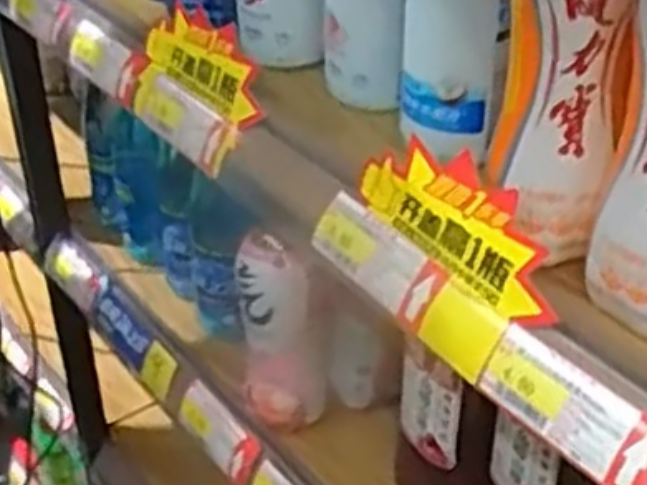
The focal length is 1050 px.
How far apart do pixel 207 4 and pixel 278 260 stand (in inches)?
7.42

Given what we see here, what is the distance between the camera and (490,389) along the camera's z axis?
50.2 centimetres

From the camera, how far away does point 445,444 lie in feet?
2.308

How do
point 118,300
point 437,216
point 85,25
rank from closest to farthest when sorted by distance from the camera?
point 437,216
point 85,25
point 118,300

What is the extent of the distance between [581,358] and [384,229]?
134mm

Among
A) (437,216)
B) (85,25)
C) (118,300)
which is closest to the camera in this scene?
(437,216)

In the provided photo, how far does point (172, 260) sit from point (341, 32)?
389 millimetres

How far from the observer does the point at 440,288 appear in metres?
0.530

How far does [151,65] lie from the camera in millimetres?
724

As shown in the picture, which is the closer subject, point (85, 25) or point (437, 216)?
point (437, 216)

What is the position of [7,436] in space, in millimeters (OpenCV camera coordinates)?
(-514, 314, 1724)

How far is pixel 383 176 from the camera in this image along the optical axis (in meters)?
0.563

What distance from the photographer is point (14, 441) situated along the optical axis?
1692 millimetres

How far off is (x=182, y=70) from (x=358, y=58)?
130mm

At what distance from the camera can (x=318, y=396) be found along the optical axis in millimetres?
827

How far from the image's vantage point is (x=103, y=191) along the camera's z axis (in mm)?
1046

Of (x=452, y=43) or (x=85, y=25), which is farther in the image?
(x=85, y=25)

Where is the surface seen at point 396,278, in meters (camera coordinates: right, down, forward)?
(0.038, 0.019, 0.552)

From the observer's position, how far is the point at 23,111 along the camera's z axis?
38.46 inches

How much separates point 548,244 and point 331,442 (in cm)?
37.6

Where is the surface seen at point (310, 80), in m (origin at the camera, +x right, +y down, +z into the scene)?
(-0.009, -0.109, 0.705)

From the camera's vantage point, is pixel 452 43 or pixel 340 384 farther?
pixel 340 384

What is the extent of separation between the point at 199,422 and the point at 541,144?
491 mm
